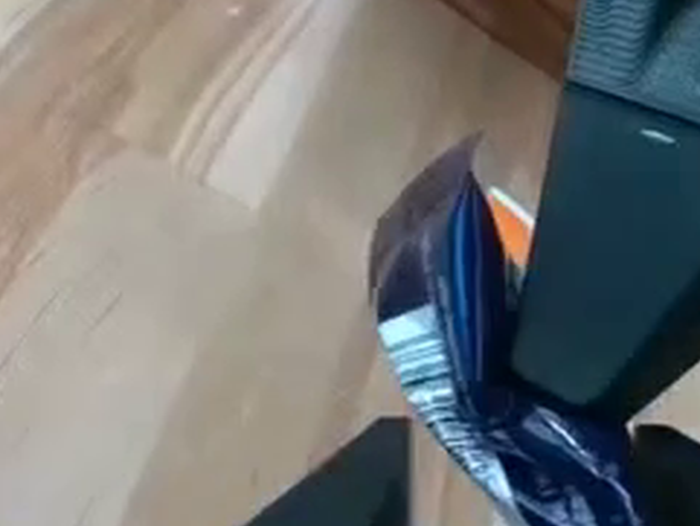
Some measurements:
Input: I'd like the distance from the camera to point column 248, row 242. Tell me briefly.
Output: Looks like 10.2 in.
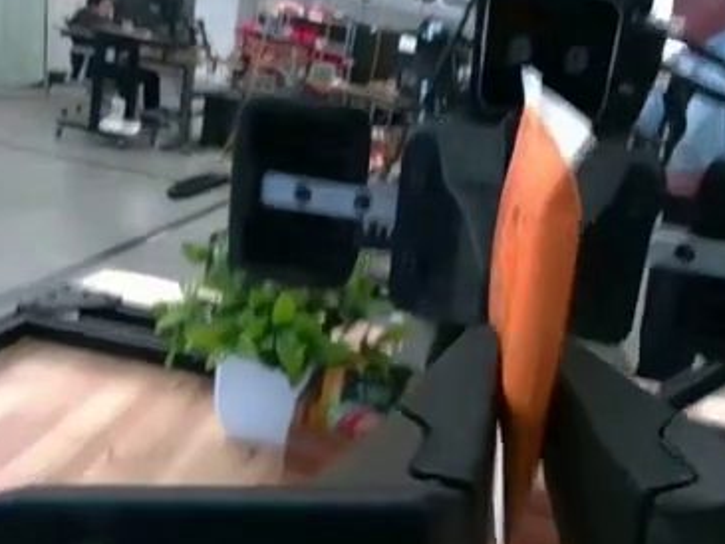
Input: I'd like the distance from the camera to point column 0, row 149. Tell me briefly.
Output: Looks like 199.0 in.
